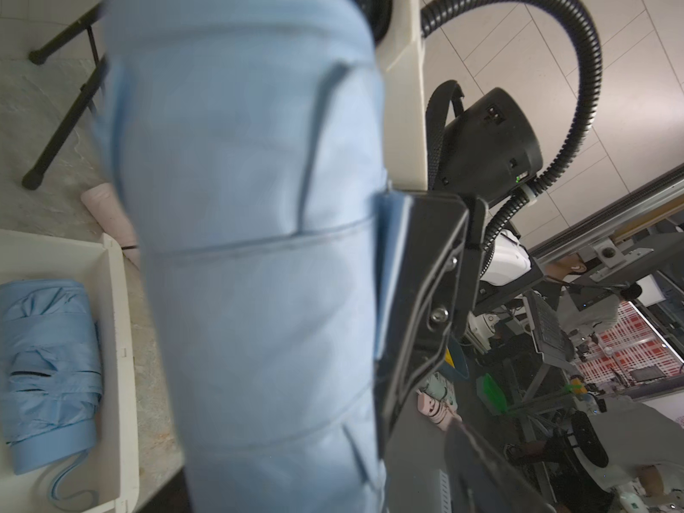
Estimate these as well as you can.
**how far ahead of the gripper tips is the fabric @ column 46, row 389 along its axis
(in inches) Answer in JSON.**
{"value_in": 4.9}

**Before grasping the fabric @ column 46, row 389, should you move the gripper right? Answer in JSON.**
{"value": false}

